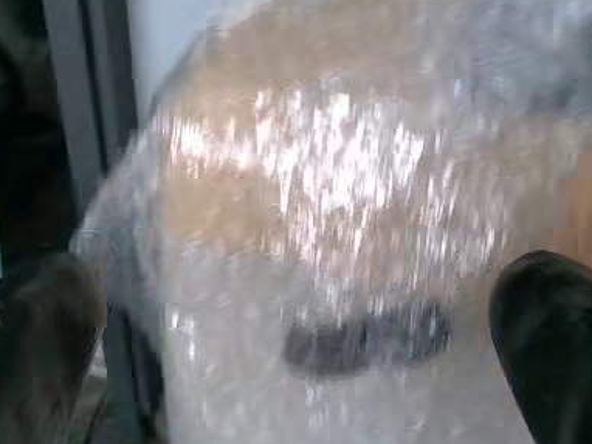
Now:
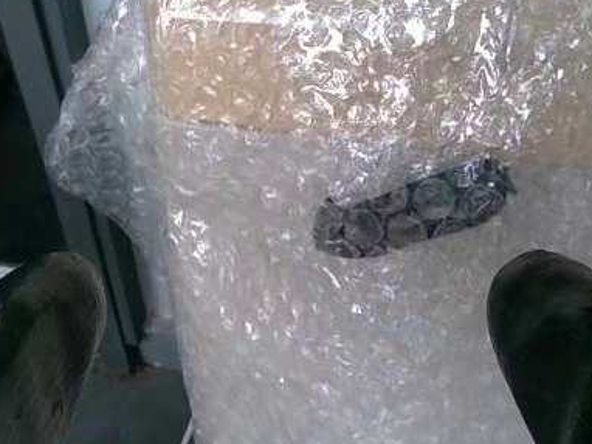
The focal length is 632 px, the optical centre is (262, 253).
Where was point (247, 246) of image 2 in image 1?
[229, 354]
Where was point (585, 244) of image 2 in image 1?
hidden
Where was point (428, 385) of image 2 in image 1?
out of view
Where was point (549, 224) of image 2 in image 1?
[486, 365]
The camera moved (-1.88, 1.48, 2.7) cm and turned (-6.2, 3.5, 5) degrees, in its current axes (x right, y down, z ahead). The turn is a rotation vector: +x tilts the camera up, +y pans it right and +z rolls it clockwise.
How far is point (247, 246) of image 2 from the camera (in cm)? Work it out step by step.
In image 1: (229, 354)
Lens distortion: small
Without the rotation = (229, 354) rotated by (6.2, -3.5, -5) degrees = (197, 289)
Parallax in x = 197 - 247 = -50 px
Pixels from centre = 197 - 262 = -65 px
Depth = (focal length * move right - pixels from centre * move ahead) / parallax = (632 * (-1.88) - (-65) * 2.7) / (-50) = (-1188.16 - (-175.5)) / (-50) = -1012.66 / (-50) = 20.3 cm
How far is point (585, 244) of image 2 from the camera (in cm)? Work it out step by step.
In image 1: hidden, so can't triangulate
Depth by eye ~ 16.3 cm
